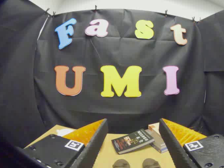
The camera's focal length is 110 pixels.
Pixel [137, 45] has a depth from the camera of 35.3 in.
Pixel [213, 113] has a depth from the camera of 25.4 in.
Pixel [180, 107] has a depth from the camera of 33.8 in.
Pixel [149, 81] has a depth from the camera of 35.1 in.
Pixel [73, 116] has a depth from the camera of 37.5 in.
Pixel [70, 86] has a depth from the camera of 37.5 in.
